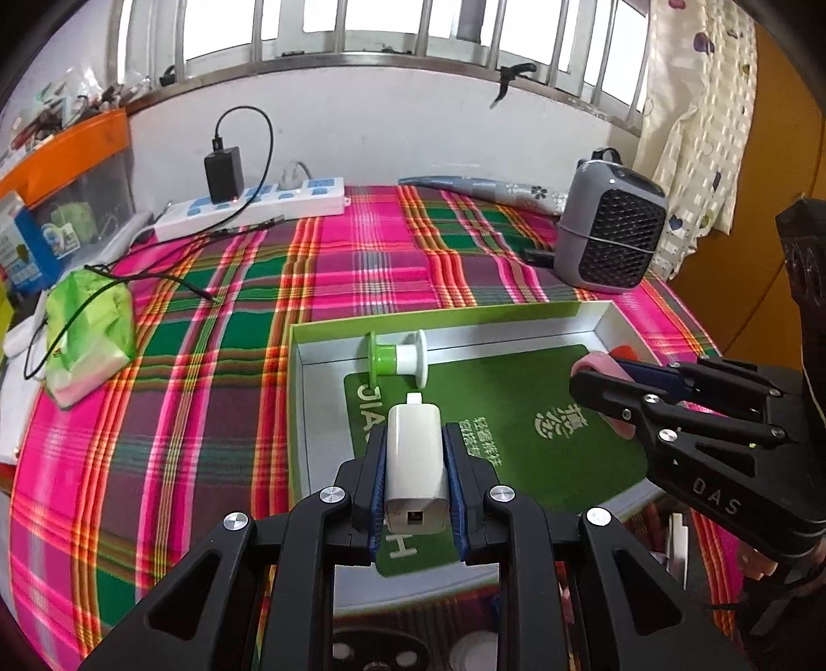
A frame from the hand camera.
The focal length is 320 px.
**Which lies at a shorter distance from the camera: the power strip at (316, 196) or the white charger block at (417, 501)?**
white charger block

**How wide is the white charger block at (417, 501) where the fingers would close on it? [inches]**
0.7

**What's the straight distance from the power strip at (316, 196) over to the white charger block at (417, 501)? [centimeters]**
33.8

